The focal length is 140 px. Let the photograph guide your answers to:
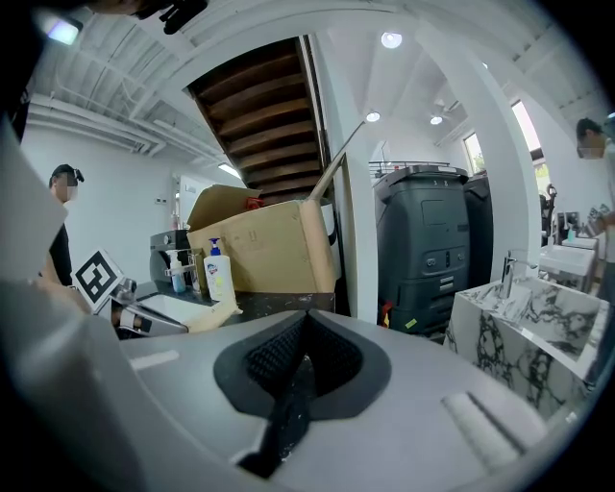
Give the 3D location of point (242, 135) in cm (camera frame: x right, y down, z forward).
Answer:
(-84.0, -136.6, 151.9)

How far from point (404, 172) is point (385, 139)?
5401mm

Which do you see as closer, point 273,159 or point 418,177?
point 418,177

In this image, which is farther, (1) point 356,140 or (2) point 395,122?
(2) point 395,122

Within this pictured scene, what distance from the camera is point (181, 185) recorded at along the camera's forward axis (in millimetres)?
2045

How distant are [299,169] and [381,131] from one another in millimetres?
4579

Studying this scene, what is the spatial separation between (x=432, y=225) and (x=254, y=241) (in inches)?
32.36

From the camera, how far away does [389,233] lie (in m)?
0.741

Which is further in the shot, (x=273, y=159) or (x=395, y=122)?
(x=395, y=122)

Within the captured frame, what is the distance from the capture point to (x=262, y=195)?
2.399 meters

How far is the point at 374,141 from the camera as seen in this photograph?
170.60 inches

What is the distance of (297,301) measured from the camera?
1.288ft

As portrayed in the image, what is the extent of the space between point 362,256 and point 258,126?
1.860 metres

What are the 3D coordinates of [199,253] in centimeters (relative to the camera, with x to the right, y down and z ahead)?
(-41.3, 4.3, 47.5)

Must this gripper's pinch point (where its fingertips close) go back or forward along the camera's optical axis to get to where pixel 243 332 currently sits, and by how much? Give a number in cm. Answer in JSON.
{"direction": "back", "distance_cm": 3.5}

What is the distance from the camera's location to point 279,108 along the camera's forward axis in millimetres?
1242

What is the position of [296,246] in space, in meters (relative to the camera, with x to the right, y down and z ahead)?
(-0.034, 0.013, 0.407)

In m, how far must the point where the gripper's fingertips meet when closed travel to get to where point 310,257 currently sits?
0.306

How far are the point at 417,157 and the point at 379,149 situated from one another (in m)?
1.551

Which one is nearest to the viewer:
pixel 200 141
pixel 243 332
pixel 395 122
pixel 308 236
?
pixel 243 332

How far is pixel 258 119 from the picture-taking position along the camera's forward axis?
51.38 inches

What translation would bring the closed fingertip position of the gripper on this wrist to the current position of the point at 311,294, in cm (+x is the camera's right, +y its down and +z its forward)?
(1.7, 10.7, 31.9)

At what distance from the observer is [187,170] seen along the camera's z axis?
2188mm

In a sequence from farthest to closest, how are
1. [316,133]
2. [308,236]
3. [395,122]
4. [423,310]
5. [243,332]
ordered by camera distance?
[395,122] → [316,133] → [423,310] → [308,236] → [243,332]

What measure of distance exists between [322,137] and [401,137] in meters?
4.681

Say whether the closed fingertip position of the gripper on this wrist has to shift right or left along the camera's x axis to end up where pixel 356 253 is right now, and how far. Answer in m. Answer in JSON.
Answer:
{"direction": "right", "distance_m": 0.211}

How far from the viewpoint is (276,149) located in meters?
1.735
